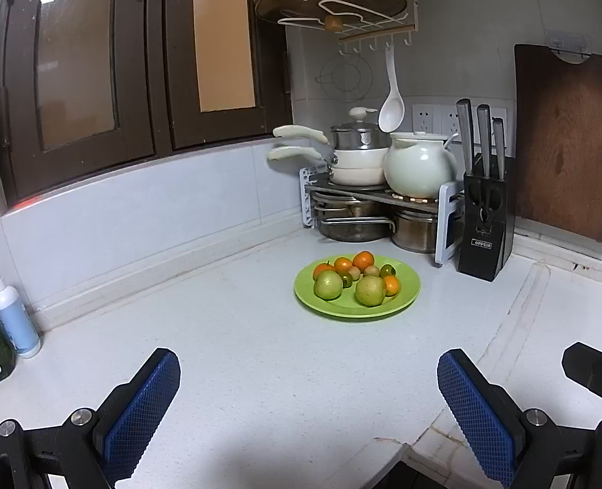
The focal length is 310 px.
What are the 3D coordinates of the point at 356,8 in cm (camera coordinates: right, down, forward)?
(10.5, -47.2, 48.9)

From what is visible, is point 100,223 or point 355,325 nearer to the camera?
point 355,325

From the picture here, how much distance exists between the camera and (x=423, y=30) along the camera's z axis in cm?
61.2

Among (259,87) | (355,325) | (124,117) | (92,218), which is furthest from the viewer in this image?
(259,87)

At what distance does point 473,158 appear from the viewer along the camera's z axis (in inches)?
18.57

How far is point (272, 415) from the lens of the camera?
31.0 centimetres

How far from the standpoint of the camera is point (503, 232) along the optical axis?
0.492 m

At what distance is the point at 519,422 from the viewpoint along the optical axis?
0.192 feet

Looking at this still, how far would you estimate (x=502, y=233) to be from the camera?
492mm

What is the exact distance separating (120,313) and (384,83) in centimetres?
79.3

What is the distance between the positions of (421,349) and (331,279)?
18.4cm

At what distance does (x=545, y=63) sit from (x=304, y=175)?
653 mm

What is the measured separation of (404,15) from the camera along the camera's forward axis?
539mm

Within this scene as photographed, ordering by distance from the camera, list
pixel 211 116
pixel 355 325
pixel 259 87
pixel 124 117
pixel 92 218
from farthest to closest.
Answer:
pixel 259 87
pixel 211 116
pixel 124 117
pixel 92 218
pixel 355 325

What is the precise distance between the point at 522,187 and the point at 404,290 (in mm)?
371

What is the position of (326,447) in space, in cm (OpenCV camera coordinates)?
(2.5, 20.2, 26.5)

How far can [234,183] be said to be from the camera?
0.718 m

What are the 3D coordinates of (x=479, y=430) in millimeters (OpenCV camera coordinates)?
(52, 54, 69)

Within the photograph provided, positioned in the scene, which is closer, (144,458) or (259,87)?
(144,458)

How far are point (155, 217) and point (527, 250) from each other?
2.741 feet

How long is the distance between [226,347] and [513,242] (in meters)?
0.656

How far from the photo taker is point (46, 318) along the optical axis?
0.467 meters

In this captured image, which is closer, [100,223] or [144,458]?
[144,458]
